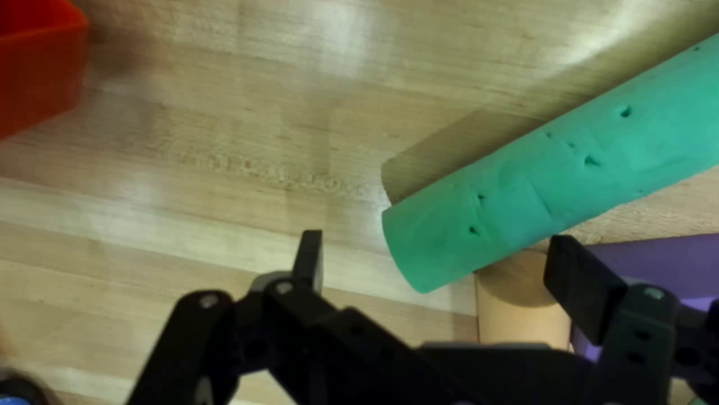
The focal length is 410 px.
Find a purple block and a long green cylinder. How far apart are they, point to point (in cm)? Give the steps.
Purple block: at (672, 262), depth: about 16.1 cm
Long green cylinder: at (635, 141), depth: about 12.7 cm
Gap across the image: about 5.6 cm
Depth gap = 16.1 - 12.7 = 3.4 cm
Distance = sqrt(gap across the image^2 + depth gap^2) = sqrt(5.6^2 + 3.4^2) = 6.6 cm
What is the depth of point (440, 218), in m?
0.149
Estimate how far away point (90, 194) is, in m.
0.192
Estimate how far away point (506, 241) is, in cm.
14.4
